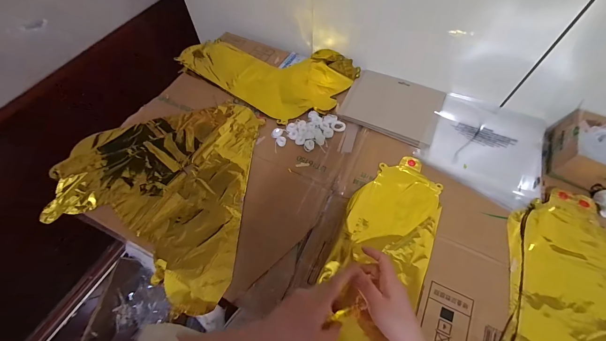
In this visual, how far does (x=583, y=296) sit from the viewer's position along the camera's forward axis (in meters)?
0.430

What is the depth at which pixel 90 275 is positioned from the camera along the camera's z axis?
3.929ft

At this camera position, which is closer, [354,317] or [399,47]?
[354,317]

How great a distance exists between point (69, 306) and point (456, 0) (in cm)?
170.2

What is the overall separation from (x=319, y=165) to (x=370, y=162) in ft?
0.340

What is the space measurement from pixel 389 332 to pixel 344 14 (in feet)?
2.050

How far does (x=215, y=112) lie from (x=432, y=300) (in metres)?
0.551

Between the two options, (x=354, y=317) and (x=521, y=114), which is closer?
(x=354, y=317)

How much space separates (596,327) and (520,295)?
0.347ft

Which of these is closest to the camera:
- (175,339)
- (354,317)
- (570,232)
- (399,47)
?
(175,339)

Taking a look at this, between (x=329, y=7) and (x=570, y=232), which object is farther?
(x=329, y=7)

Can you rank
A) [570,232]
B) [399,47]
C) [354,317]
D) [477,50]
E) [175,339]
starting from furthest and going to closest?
[399,47] → [477,50] → [570,232] → [354,317] → [175,339]

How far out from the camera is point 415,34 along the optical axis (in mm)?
628

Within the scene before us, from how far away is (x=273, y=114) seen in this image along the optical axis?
61.2 centimetres

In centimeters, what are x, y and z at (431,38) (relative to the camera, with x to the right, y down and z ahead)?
(29.1, -29.7, 62.2)

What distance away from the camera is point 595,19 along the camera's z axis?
434 mm

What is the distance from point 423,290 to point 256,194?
1.068 ft

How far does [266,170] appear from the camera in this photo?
1.778 feet

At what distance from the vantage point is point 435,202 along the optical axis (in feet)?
1.654

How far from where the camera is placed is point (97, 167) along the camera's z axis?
0.550m

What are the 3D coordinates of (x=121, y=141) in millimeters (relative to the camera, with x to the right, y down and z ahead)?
(-384, -62, 582)

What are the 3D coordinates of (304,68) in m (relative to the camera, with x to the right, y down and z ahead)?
(0.003, -0.259, 0.698)

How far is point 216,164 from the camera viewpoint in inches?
21.57
